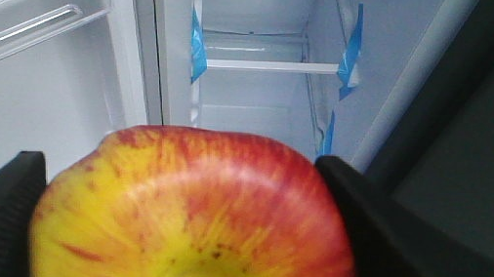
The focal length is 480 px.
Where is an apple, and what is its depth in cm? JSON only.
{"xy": [178, 222], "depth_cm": 8.9}
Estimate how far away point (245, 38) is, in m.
1.07
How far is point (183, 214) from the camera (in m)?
0.09
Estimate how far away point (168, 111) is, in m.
0.64
